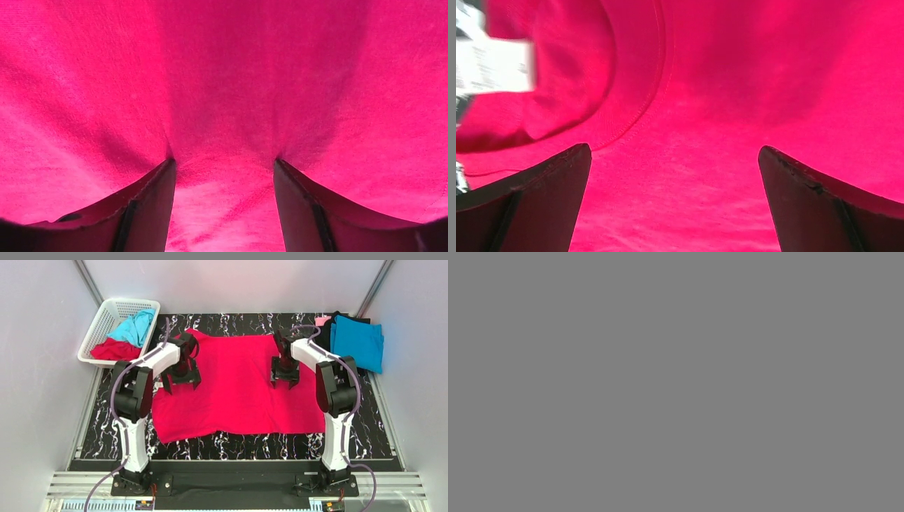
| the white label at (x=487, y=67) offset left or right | left 9.3 cm |
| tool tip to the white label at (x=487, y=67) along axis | 3.0 cm |
